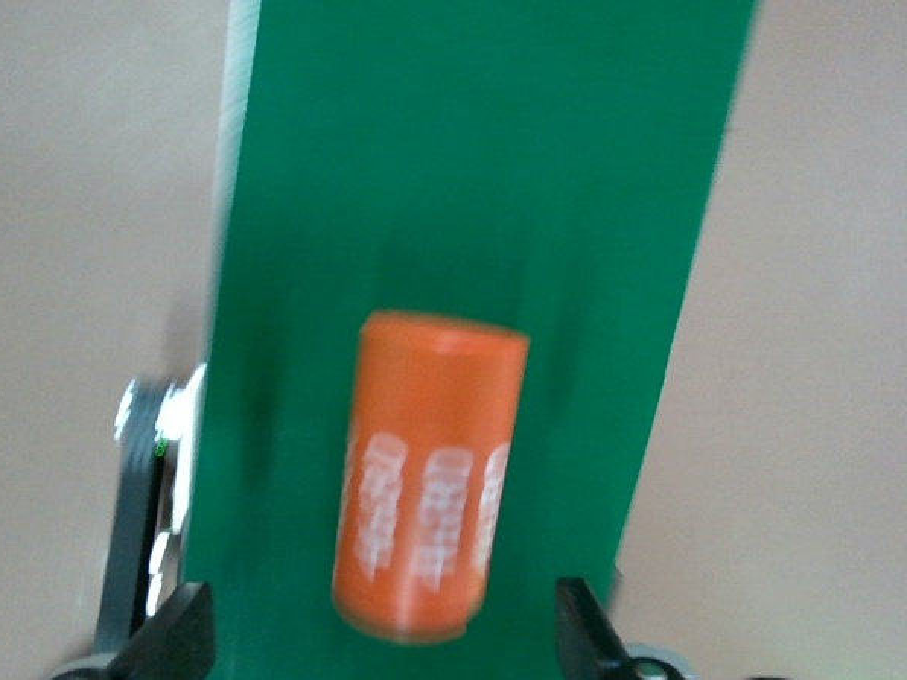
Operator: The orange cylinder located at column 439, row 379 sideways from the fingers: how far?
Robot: Right by 14 mm
